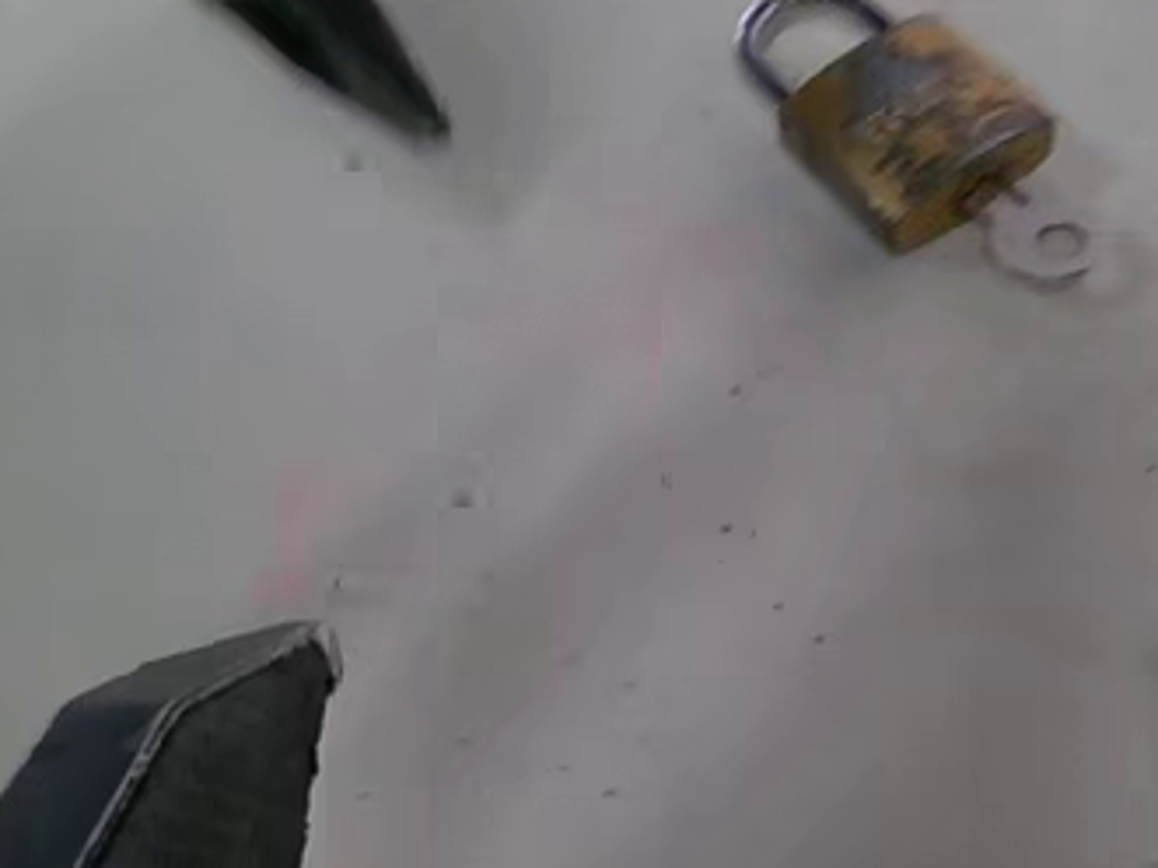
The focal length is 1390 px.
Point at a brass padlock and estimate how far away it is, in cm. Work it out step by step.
Location: (914, 127)
Endpoints: (810, 170), (949, 32)
Span in the image = √((949 - 810)² + (170 - 32)²) = 196 px
Actual span ≈ 2.0 cm
Depth = focal length · actual span / span in the image = 1390 · 2.0 / 196 = 14.2 cm
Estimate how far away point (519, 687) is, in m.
0.133
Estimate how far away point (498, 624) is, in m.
0.138
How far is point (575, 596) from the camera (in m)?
0.137
